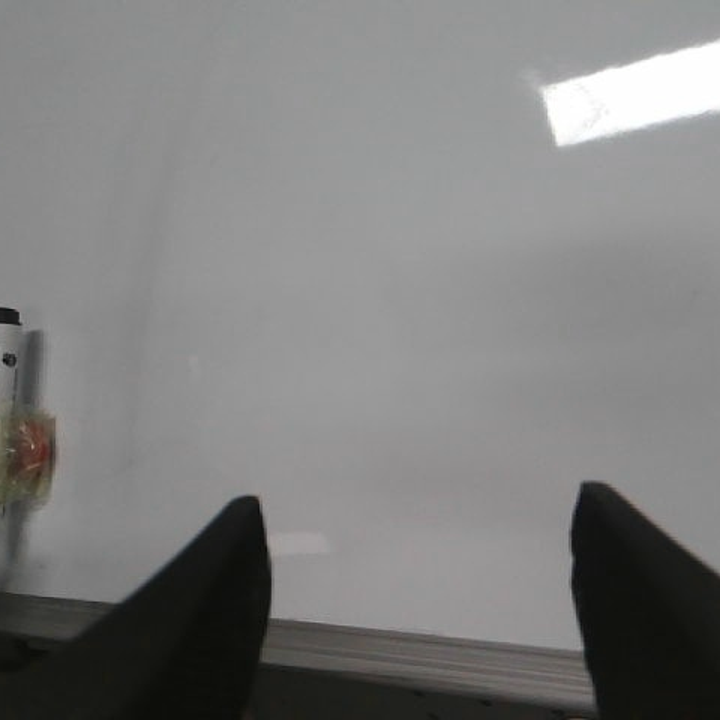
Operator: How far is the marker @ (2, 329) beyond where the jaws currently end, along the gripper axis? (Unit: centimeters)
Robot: Looks like 16.7 cm.
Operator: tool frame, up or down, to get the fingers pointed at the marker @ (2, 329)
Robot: Move the gripper down.
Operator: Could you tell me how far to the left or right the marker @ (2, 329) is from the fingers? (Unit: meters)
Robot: Best guess: 0.156 m left.
